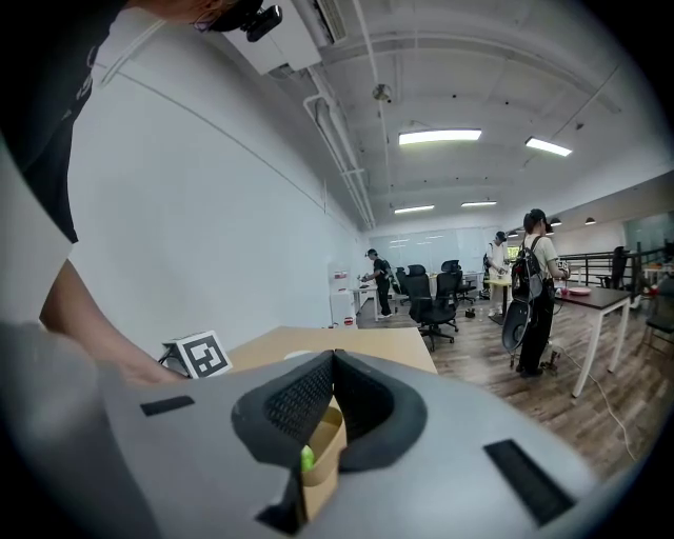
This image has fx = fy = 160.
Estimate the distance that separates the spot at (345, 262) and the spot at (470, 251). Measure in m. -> around 4.26 m
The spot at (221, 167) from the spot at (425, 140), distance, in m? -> around 2.24 m
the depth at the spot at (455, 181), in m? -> around 3.66 m
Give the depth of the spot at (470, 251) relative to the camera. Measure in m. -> around 4.22 m
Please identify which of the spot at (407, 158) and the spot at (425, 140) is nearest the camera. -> the spot at (425, 140)
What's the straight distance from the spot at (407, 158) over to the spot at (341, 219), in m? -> around 2.06 m
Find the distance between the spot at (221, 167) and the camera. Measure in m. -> around 0.72 m
